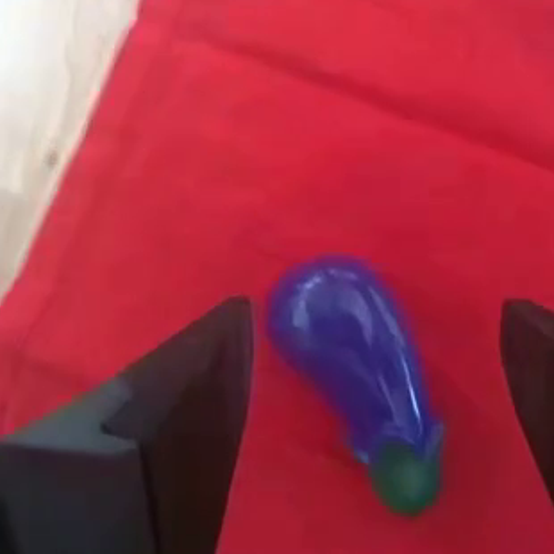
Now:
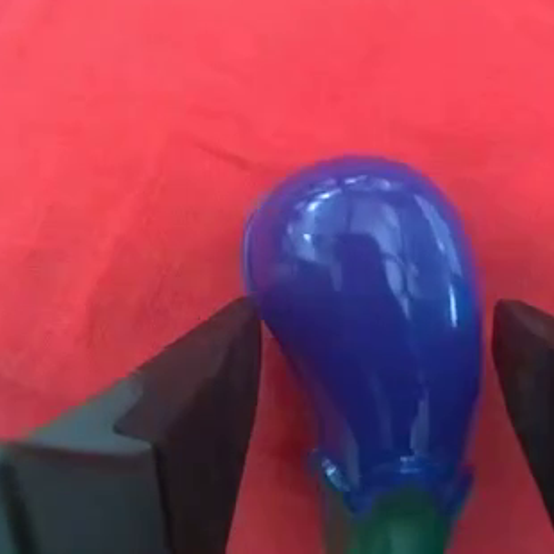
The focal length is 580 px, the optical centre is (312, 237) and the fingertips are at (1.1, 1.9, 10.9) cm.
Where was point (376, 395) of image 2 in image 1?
[359, 396]
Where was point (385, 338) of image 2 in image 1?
[360, 365]
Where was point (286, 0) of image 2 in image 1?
[303, 153]
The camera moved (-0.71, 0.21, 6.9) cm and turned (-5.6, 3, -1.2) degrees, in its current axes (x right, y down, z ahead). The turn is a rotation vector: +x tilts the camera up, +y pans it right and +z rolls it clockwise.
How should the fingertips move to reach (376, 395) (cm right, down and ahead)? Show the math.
In image 1: (359, 396)
Lens distortion: small
With the camera's turn undone = (359, 396) rotated by (5.6, -3, 1.2) degrees = (325, 337)
Disparity in y = 337 - 395 = -58 px
Pixels from centre = 337 - 237 = 100 px
Depth = (focal length * move down - pixels from centre * move ahead) / disparity = (580 * 0.21 - 100 * 6.9) / (-58) = (121.8 - 690) / (-58) = -568.2 / (-58) = 9.8 cm
Right of the camera = (x - centre x) * depth / focal length = (376 - 312) * 9.8 / 580 = 1.1 cm
Down from the camera = (y - centre y) * depth / focal length = (395 - 237) * 9.8 / 580 = 2.7 cm
From the fingertips = (right, down, depth) - fingertips = (1.1, 2.7, 9.8) - (1.1, 1.9, 10.9) = (0.0, 0.8, -1.1) cm
Between the fingers? yes
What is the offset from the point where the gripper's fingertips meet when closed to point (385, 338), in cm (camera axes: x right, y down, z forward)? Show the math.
In image 1: (360, 365)
Lens distortion: small
With the camera's turn undone = (360, 365) rotated by (5.6, -3, 1.2) degrees = (327, 307)
Disparity in x = 327 - 385 = -58 px
Pixels from centre = 327 - 312 = 15 px
Depth = (focal length * move right - pixels from centre * move ahead) / disparity = (580 * (-0.71) - 15 * 6.9) / (-58) = (-411.8 - 103.5) / (-58) = -515.3 / (-58) = 8.9 cm
Right of the camera = (x - centre x) * depth / focal length = (385 - 312) * 8.9 / 580 = 1.1 cm
Down from the camera = (y - centre y) * depth / focal length = (338 - 237) * 8.9 / 580 = 1.5 cm
From the fingertips = (right, down, depth) - fingertips = (1.1, 1.5, 8.9) - (1.1, 1.9, 10.9) = (0.0, -0.4, -2.0) cm
Between the fingers? yes
